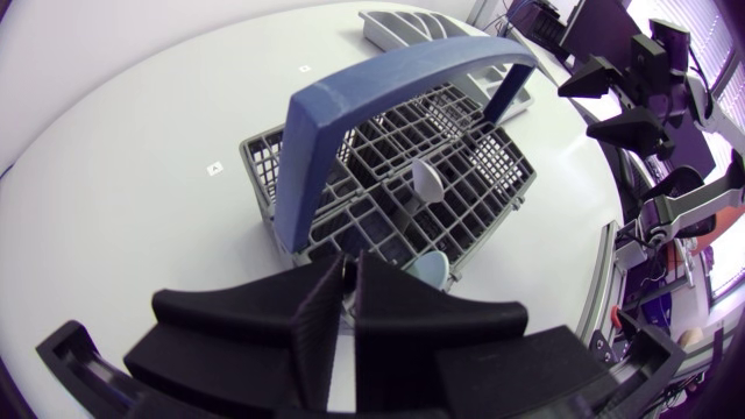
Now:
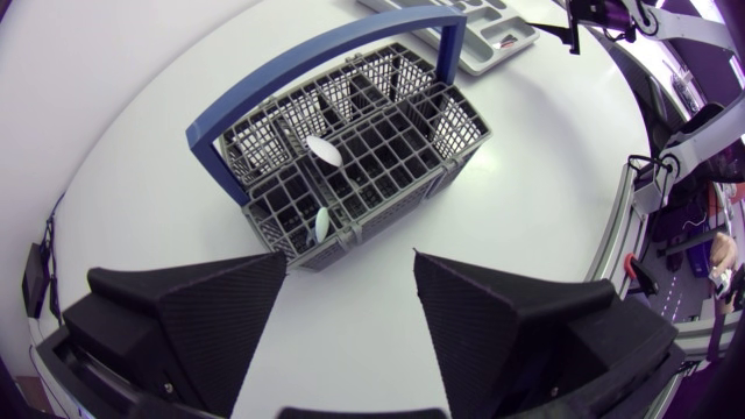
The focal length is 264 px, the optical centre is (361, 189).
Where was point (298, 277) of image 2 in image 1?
hidden
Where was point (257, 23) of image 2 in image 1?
[260, 35]
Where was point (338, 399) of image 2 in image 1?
out of view
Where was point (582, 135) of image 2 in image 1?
[570, 198]
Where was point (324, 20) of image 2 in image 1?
[331, 48]
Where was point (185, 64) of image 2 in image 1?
[173, 58]
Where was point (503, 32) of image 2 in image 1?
hidden
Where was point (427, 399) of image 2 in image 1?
out of view
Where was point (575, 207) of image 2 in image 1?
[567, 266]
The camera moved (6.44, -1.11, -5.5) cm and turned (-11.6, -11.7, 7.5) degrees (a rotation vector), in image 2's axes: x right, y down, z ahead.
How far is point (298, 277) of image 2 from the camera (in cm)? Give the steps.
Same point in image 1: hidden, so can't triangulate
Estimated depth: about 29.3 cm
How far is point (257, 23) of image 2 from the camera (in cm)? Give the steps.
Same point in image 1: (260, 35)
Lens distortion: too large to triangulate
Estimated depth: about 46.7 cm
